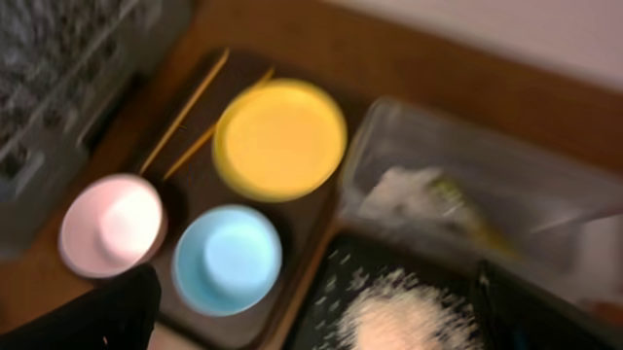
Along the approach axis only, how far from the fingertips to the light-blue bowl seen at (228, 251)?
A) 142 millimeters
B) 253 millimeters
B
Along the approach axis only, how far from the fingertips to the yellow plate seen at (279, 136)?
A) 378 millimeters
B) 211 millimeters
A
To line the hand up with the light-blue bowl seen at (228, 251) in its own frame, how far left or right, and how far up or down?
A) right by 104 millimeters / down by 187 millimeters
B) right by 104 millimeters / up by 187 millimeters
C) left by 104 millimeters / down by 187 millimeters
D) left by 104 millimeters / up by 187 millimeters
C
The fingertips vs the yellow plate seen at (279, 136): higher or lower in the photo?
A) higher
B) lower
B
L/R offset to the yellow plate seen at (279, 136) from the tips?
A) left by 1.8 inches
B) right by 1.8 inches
A
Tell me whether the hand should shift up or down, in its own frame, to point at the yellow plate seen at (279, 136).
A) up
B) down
B
